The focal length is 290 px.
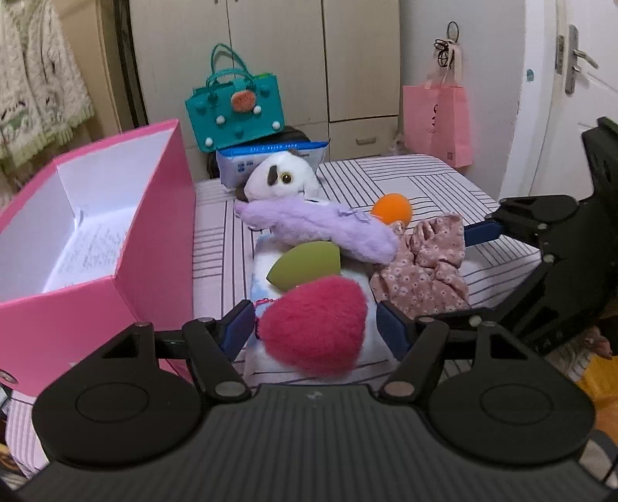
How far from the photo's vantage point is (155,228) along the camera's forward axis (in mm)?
169

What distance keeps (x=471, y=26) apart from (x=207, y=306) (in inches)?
40.14

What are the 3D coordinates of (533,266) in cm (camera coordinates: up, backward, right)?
(-3.0, -24.0, 23.5)

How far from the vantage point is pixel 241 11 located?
0.774 meters

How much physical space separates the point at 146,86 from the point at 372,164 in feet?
2.984

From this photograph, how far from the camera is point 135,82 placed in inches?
32.64

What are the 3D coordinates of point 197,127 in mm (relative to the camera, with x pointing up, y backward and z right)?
(352, -823, -366)

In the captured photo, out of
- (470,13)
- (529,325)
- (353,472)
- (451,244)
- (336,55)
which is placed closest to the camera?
(353,472)

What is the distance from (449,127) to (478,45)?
12.08 inches

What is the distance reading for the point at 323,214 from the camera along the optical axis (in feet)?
0.678

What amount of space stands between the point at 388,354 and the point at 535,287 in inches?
4.20

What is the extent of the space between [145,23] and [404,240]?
1.108 m

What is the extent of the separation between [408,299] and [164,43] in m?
1.096

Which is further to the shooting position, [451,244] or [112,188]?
[112,188]

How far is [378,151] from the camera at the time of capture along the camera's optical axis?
1.309 metres

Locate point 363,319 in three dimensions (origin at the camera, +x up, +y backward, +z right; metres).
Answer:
(-0.045, -0.154, 0.028)

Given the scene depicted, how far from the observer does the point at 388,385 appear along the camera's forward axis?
6.2 cm

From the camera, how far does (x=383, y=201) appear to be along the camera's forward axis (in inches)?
10.98

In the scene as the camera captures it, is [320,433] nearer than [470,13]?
Yes

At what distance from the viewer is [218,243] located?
0.965ft

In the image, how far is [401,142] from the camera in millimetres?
1199

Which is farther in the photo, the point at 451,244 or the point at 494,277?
the point at 494,277

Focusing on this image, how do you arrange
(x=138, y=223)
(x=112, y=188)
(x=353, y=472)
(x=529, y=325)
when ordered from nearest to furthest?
(x=353, y=472) → (x=529, y=325) → (x=138, y=223) → (x=112, y=188)
